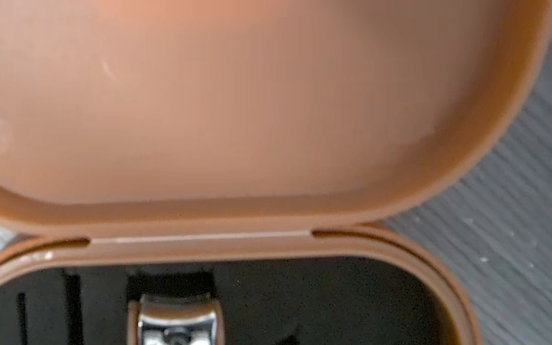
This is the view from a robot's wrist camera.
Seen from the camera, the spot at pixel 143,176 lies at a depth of 78 millimeters.
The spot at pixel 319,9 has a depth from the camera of 78 millimeters.
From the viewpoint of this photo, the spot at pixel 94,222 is 74 millimeters away.
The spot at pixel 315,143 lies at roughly 84 millimeters from the camera.
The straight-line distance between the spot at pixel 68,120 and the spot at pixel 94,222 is 17 millimeters.
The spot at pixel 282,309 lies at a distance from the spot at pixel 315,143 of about 30 millimeters.
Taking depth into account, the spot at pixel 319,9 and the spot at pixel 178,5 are 24 millimeters apart.
